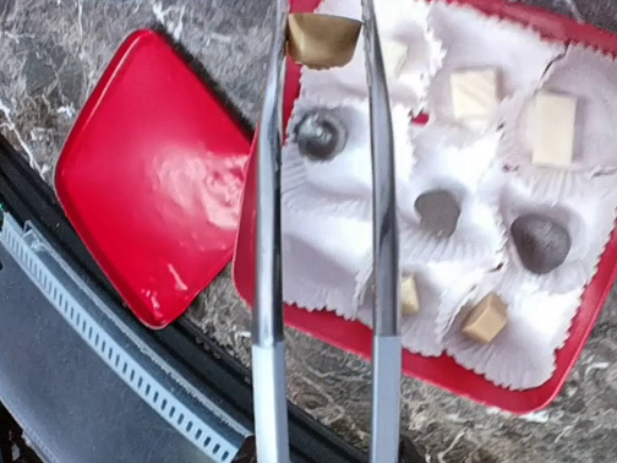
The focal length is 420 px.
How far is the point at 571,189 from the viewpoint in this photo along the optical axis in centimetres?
18.0

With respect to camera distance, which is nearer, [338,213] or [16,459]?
[338,213]

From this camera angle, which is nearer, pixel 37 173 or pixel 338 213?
pixel 338 213

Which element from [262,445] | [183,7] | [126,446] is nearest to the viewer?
[262,445]

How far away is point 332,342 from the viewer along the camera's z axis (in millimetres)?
211

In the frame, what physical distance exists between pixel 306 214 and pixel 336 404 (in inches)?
5.74

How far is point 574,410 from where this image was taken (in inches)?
8.62

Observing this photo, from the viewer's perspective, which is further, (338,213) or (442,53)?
(338,213)

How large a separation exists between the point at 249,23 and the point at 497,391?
270 mm

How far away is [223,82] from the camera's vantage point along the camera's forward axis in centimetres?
27.0

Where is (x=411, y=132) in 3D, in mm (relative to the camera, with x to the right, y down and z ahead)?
(54, -52, 211)

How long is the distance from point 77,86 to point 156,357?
258 millimetres

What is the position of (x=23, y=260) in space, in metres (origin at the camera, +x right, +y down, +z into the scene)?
(-0.341, 0.032, 0.423)

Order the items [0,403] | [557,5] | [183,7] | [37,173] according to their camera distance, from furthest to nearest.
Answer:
[0,403] → [37,173] → [183,7] → [557,5]

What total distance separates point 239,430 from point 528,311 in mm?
255

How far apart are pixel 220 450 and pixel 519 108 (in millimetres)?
364

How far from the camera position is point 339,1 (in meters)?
0.20

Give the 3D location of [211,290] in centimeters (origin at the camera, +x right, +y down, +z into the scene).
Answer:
(-7.4, 4.5, 31.2)

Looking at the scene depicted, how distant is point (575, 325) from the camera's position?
0.18 m

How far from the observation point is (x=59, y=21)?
1.079 feet

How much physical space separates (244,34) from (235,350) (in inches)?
9.10

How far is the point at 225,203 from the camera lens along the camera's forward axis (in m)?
0.29

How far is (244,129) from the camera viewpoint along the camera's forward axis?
0.27 meters
